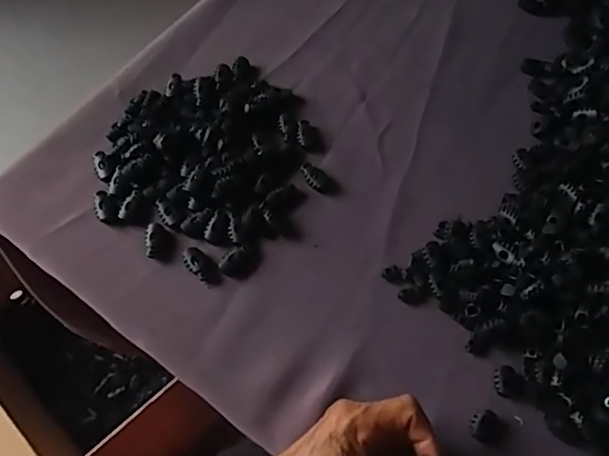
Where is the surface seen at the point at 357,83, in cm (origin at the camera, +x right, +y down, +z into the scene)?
(5.1, -13.9, 50.8)

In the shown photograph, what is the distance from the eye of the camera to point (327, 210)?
1.491 ft

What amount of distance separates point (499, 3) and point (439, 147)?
0.646 feet

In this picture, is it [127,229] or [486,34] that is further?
[486,34]

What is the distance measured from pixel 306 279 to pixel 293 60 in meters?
0.23

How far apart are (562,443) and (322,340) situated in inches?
7.38

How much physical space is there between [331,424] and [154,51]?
1.264ft

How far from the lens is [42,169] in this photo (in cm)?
46.0

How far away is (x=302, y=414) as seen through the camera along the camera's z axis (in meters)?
0.39

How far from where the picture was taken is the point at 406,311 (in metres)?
0.42

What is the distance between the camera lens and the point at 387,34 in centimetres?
53.4

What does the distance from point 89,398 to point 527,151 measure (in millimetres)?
763

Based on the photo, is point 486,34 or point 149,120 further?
point 486,34

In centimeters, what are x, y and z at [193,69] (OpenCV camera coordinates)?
(-10.5, -15.0, 50.9)

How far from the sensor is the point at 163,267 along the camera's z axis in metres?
0.43

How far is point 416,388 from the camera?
0.40m

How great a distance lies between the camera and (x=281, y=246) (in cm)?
44.0

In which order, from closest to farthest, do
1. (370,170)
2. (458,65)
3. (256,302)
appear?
1. (256,302)
2. (370,170)
3. (458,65)

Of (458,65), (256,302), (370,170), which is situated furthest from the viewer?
(458,65)

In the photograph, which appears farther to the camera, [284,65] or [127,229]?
[284,65]

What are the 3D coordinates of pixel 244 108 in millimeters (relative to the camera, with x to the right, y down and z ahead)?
(-54, -106, 477)

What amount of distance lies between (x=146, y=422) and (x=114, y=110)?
16.46 inches

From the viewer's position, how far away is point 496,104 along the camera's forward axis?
19.64 inches
